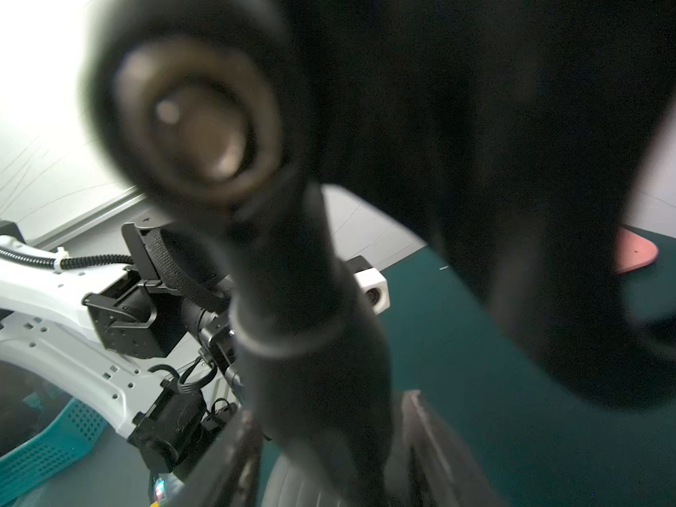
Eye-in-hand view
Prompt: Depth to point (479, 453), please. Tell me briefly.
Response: Close to 12.8 inches.

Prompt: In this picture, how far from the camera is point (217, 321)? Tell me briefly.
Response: Around 8.2 inches.

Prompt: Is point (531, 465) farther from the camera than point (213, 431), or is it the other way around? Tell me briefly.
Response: Point (531, 465) is the farther one.

